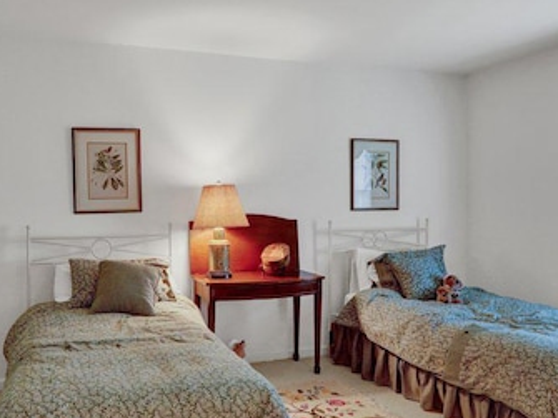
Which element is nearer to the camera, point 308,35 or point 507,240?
point 308,35

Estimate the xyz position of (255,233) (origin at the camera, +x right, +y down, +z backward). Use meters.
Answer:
(-0.21, 0.21, -4.25)

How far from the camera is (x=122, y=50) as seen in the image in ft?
12.5

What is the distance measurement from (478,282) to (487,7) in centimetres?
267

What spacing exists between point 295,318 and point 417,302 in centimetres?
95

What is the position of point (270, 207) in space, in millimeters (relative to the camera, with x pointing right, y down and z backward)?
(-85, -12, -4354)

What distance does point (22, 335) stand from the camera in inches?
110

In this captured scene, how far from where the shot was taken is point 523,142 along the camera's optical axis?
4613 millimetres

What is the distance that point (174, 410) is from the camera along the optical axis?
1.95 m

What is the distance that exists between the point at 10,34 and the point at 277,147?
2211mm

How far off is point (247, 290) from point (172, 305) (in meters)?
0.58

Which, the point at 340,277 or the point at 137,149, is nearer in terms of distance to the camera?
the point at 137,149

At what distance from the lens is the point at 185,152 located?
4.03 metres

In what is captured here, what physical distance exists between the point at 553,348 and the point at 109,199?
118 inches

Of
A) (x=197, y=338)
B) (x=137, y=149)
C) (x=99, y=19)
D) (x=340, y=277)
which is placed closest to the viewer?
(x=197, y=338)

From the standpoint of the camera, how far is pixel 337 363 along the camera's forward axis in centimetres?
432

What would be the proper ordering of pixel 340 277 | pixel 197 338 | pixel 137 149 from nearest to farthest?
pixel 197 338
pixel 137 149
pixel 340 277

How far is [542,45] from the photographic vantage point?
14.0 feet

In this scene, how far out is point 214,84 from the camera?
4144 mm

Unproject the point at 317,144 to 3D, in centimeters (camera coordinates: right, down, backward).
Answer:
(32, -57, -454)

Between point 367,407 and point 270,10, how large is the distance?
2638 millimetres

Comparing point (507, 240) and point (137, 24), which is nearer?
point (137, 24)

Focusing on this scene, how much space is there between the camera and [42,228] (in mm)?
3595
